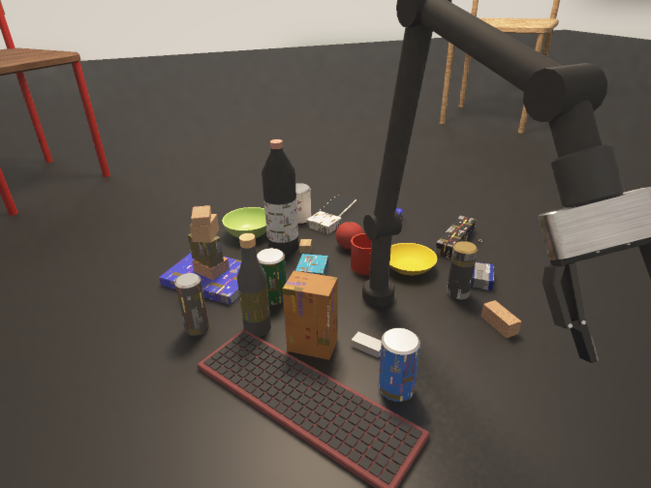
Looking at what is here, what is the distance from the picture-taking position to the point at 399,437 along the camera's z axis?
73.9cm

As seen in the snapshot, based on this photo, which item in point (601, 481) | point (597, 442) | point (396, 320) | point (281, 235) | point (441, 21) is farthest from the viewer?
point (281, 235)

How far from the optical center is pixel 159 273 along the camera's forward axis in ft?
3.890

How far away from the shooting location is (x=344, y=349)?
938 millimetres

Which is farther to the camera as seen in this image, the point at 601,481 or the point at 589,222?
the point at 601,481

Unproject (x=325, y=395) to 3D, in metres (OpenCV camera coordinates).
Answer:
(-0.002, 0.272, 0.813)

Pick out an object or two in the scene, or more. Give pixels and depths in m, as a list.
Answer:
- box (501, 319): 0.963 m

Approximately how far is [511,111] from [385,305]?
1.920m

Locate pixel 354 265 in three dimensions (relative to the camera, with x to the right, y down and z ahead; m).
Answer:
(0.073, 0.057, 1.176)

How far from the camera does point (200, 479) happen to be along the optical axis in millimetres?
693

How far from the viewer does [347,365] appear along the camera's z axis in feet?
2.946

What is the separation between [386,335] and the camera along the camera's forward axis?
79.4 cm

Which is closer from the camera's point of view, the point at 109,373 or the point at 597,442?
the point at 597,442

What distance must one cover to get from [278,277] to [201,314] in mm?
186

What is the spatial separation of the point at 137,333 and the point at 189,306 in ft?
0.518

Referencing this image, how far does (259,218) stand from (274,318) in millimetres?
459

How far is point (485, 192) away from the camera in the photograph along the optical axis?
1.604 meters

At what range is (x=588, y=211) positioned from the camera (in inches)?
19.90
